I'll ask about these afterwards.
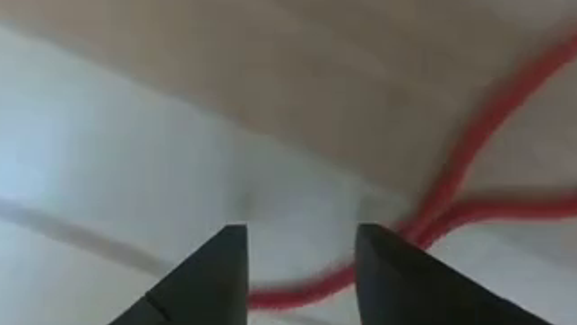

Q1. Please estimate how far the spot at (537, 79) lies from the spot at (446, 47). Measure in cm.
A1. about 1.8 cm

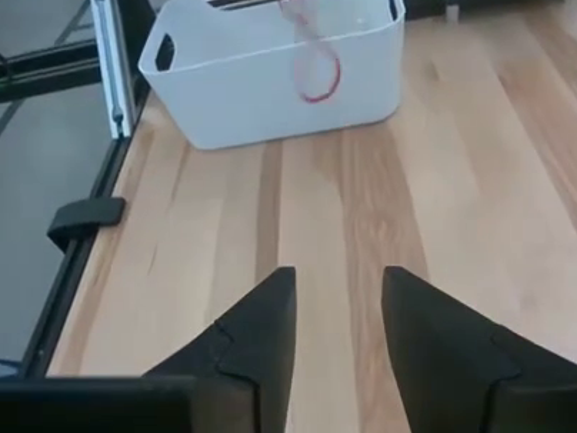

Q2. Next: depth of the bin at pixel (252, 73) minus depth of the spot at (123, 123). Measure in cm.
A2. about -10.5 cm

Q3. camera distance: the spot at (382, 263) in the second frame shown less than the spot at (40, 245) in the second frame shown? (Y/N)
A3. Y

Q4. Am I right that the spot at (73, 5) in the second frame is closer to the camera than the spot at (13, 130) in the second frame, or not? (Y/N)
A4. N

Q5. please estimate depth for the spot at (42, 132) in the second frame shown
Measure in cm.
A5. about 205.3 cm

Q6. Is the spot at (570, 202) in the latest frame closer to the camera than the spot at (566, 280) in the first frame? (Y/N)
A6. N

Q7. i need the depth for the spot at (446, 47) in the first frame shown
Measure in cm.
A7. about 9.8 cm

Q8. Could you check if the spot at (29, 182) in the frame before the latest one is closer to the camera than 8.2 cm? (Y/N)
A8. N

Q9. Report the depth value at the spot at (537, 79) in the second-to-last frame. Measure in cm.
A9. about 10.3 cm

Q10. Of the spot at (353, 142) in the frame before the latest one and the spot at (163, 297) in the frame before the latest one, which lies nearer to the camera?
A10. the spot at (163, 297) in the frame before the latest one

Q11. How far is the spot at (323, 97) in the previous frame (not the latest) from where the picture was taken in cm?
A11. about 10.5 cm

